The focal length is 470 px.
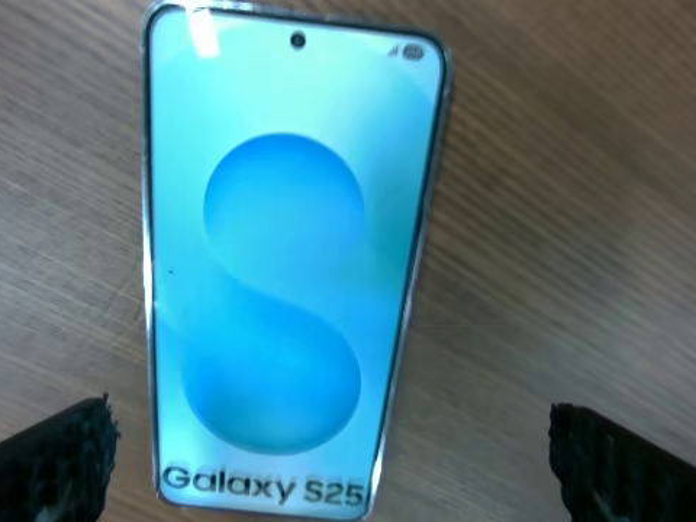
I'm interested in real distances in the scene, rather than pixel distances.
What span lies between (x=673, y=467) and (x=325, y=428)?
9.3 cm

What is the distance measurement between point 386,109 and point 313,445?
0.327 feet

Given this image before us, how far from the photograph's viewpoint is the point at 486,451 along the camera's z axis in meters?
0.155

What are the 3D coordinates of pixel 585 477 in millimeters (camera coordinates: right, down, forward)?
(45, 41, 88)

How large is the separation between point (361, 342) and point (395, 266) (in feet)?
0.080

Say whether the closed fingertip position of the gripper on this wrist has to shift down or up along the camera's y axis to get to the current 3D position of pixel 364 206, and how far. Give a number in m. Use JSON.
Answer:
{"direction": "up", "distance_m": 0.048}

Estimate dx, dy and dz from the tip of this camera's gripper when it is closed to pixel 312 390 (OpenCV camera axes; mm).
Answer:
(-8, 4, 42)

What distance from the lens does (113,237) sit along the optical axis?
12.7 cm

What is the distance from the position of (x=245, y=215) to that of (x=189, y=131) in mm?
24

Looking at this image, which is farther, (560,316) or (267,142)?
(560,316)

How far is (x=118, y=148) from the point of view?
120 millimetres

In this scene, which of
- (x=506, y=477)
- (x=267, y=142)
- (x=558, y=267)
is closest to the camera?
(x=267, y=142)

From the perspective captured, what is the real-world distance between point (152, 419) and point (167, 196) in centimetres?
7.1

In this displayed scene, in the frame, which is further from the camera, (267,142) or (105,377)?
(105,377)

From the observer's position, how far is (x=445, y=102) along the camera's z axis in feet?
0.378

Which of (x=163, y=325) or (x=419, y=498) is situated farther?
(x=419, y=498)

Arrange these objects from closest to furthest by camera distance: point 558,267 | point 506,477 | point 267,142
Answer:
point 267,142
point 558,267
point 506,477

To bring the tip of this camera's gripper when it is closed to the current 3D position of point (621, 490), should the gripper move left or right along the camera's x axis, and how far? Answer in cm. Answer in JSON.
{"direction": "right", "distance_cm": 4.7}

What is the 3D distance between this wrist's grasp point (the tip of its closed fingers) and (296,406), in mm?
46

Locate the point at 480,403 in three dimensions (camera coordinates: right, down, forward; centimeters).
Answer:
(4.2, 4.5, 14.9)

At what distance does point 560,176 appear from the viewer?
126mm

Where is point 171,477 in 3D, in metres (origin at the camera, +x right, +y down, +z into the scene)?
(-0.056, 0.069, 0.147)

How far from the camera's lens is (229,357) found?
13.3cm

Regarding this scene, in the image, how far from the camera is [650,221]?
131 millimetres

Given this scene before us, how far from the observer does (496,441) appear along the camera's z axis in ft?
0.504

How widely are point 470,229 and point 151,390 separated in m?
0.106

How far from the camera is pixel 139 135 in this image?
4.67 inches
